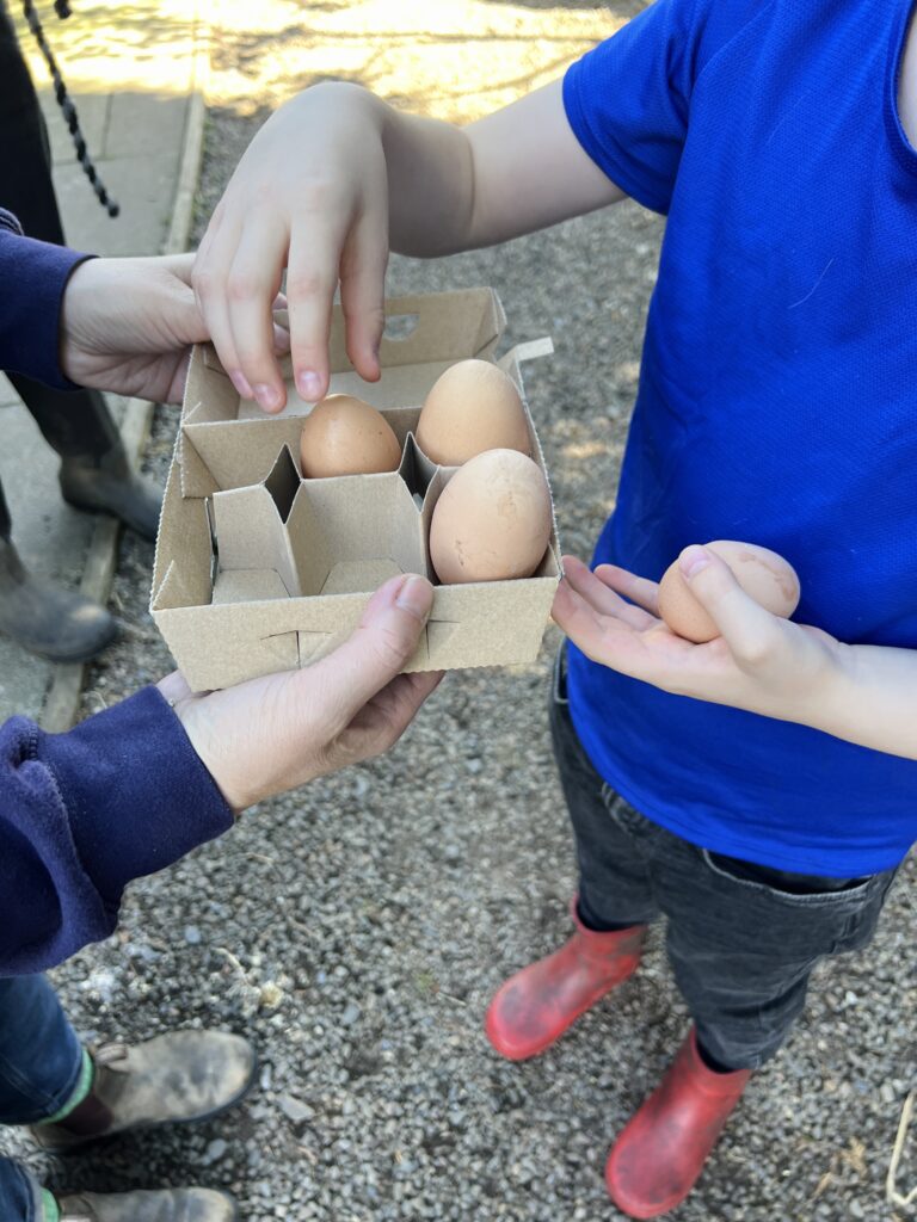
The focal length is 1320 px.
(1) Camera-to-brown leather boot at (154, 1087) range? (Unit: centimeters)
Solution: 100.4 cm
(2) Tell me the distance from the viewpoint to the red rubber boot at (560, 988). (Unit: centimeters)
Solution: 105.4 cm
